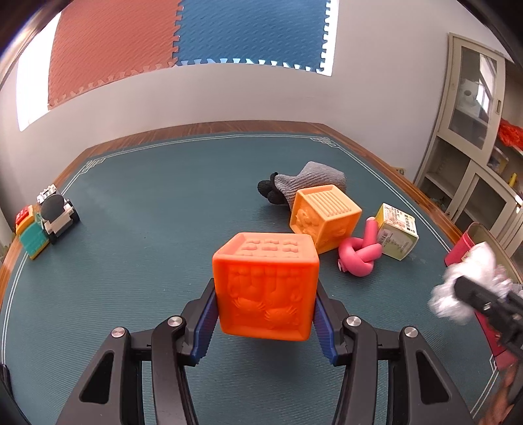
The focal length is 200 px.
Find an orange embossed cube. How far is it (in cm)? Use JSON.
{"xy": [265, 275], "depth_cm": 9.6}
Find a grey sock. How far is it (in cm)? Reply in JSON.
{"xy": [314, 174], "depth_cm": 23.3}
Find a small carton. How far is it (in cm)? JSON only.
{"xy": [398, 238], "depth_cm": 19.9}
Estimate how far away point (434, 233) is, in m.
0.266
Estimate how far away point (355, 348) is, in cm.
6.0
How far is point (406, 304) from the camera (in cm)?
16.9
